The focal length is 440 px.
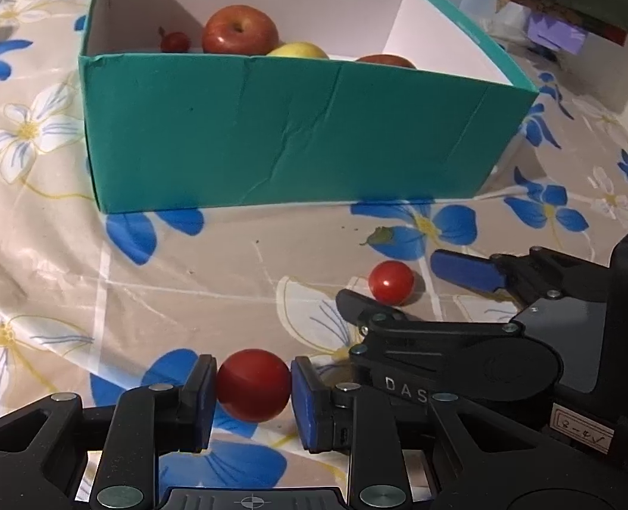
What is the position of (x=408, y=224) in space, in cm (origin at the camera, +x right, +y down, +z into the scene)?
(6.7, -2.2, 30.9)

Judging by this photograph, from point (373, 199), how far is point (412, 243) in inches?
1.63

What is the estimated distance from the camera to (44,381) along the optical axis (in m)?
0.180

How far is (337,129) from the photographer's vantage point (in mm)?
245

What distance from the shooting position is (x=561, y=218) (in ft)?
1.225

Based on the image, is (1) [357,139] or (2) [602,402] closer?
(2) [602,402]

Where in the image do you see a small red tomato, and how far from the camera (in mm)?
[254,385], 136 mm

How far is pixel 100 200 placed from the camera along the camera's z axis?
0.237 m

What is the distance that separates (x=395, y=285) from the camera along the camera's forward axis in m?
0.254

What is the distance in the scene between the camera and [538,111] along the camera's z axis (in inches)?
18.69

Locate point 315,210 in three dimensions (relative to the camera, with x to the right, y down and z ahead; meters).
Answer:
(0.001, -0.029, 0.293)

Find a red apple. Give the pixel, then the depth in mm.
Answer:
(241, 30), 330 mm

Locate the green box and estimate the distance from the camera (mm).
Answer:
[297,130], 237 mm

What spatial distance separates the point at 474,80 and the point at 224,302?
195mm

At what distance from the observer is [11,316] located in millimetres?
190

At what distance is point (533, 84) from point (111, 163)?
0.912 feet

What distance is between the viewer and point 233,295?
240mm

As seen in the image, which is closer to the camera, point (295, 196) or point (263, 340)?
point (263, 340)

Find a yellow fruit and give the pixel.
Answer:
[297,50]

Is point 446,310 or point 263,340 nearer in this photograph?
point 263,340

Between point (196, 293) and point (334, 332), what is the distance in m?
0.079
